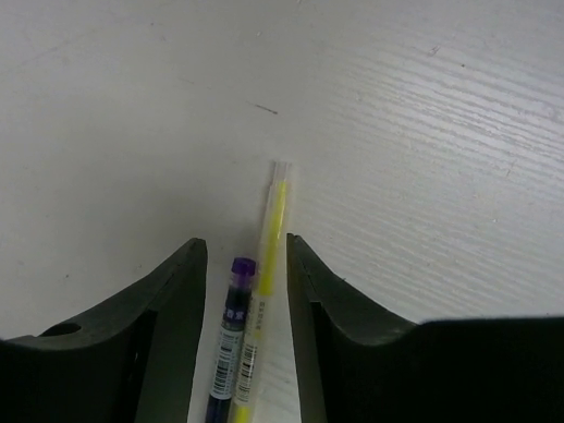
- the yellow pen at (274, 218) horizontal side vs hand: Right.
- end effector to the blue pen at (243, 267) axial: 0.5 cm.
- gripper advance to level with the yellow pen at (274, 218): 2.0 cm.
